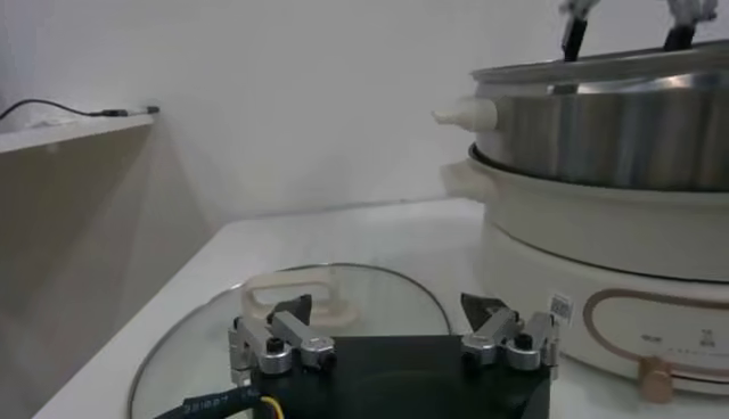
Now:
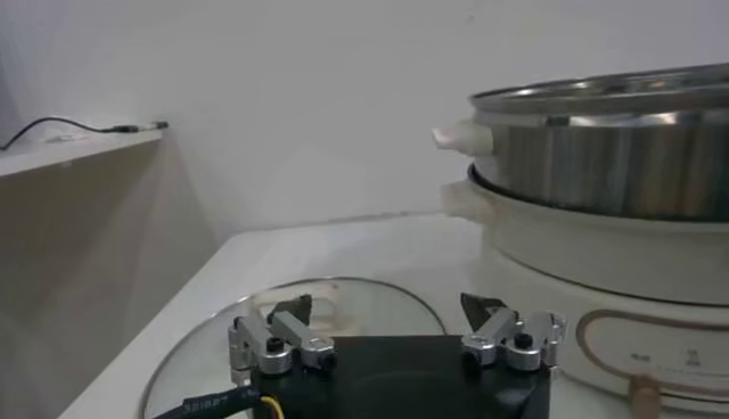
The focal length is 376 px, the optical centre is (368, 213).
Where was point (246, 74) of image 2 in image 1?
[239, 56]
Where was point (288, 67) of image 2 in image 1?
[282, 49]
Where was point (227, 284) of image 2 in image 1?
[221, 271]
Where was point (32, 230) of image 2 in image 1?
[22, 219]
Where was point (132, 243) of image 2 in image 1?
[125, 231]
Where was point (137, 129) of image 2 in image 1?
[126, 113]
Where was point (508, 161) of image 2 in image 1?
[511, 135]
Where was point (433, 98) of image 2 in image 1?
[431, 80]
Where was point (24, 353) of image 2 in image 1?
[18, 344]
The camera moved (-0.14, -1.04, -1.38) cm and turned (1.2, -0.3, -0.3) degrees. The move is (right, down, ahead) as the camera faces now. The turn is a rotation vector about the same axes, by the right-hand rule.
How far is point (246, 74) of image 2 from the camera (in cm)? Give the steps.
Same point in image 1: (239, 56)
Lens distortion: small
Corrected for the turn = (239, 56) rotated by (-1.2, 0.3, 0.3) degrees = (243, 65)
Shift in y = 65 - 74 = -9 px, too small to triangulate
Depth by eye ≈ 64.0 cm
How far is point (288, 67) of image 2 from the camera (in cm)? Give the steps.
Same point in image 1: (282, 49)
Lens distortion: small
Corrected for the turn = (282, 49) rotated by (-1.2, 0.3, 0.3) degrees = (286, 58)
Shift in y = 58 - 67 = -9 px, too small to triangulate
Depth by eye ≈ 63.4 cm
